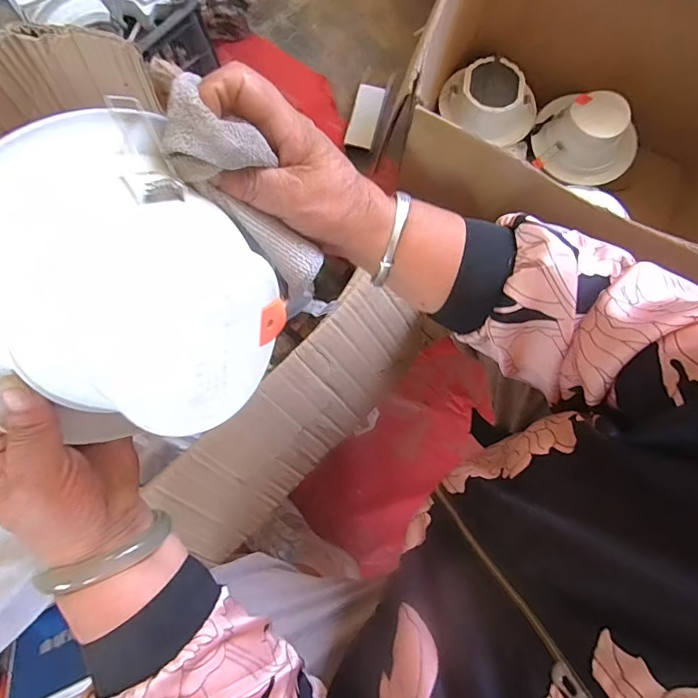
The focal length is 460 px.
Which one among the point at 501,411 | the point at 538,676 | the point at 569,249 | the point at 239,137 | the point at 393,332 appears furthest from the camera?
the point at 393,332

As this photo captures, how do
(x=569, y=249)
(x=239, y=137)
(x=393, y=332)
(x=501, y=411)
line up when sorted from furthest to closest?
(x=393, y=332) > (x=501, y=411) > (x=569, y=249) > (x=239, y=137)

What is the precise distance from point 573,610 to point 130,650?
236mm

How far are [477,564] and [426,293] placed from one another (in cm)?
17.1

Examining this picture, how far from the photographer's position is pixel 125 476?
0.29m

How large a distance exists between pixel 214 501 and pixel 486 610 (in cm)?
33.2

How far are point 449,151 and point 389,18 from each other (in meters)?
0.66

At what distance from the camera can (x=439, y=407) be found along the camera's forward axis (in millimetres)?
822

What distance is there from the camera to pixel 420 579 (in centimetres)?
30.0

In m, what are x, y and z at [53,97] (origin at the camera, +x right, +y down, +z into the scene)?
(-0.325, -0.278, 0.514)

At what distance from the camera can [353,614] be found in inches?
16.55

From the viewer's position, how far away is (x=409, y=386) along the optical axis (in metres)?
0.83

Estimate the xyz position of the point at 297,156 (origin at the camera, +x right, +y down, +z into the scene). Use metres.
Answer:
(-0.028, -0.106, 0.253)

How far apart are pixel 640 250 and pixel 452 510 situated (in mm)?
363

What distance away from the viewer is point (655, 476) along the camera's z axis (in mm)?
203

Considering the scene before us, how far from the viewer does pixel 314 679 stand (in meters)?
0.34

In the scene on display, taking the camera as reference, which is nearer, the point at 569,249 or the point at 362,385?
the point at 569,249

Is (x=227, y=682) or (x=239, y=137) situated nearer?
(x=239, y=137)

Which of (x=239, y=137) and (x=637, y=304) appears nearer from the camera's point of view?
(x=239, y=137)

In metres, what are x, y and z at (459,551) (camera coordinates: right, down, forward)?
(0.069, 0.127, 0.293)

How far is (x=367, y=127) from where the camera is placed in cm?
85.6

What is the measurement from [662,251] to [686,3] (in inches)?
20.88

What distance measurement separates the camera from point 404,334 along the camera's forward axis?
54.1 cm
